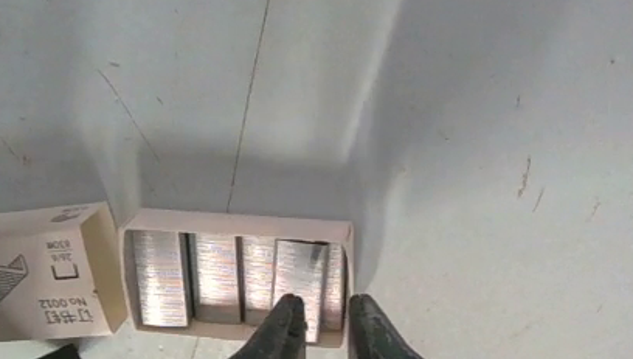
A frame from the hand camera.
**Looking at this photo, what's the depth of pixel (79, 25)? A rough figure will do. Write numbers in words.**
sixteen centimetres

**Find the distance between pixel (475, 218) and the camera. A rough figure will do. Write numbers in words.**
sixteen centimetres

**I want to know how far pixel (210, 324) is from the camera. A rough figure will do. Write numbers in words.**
seventeen centimetres

